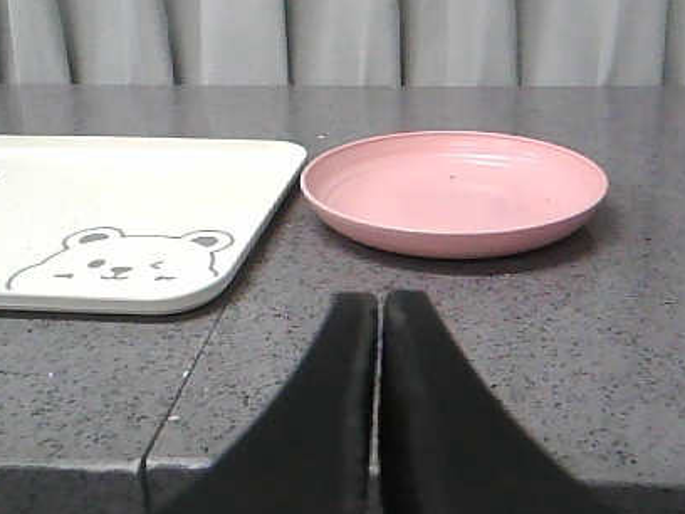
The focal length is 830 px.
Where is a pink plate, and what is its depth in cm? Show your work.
Location: (434, 195)
Edge pixels: (306, 194), (603, 194)
Apparent size = 603 - 306 = 297 px
True size ≈ 18.9 cm
Depth = focal length * true size / apparent size = 830 * 18.9 / 297 = 52.8 cm
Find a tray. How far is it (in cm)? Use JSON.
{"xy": [111, 225], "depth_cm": 53.4}
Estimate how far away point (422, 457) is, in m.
0.076
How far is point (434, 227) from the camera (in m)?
0.523
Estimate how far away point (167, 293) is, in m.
0.425
